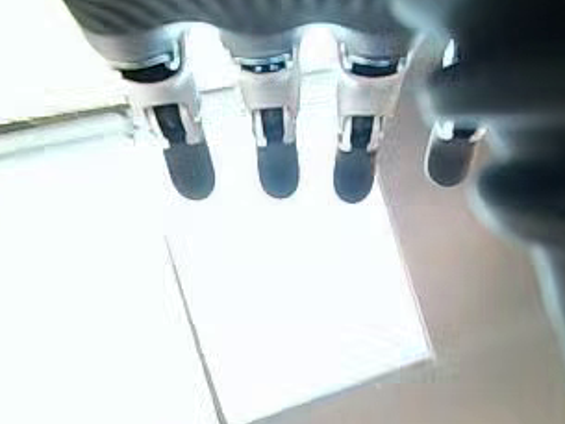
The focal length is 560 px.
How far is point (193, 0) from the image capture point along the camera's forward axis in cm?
9.2

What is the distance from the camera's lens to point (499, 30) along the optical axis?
0.061 m

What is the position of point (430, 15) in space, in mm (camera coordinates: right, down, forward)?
(17, -23, 67)

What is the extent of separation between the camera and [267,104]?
156 mm

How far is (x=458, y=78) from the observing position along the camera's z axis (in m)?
0.067

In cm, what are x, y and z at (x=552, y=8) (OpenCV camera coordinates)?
(2.7, -2.0, 5.7)

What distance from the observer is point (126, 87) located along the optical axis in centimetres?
13.2

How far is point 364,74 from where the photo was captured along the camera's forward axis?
0.469 feet

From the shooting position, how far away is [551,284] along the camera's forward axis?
0.242 feet

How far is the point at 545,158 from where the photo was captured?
0.065m

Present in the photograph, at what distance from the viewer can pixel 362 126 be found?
16.1 centimetres
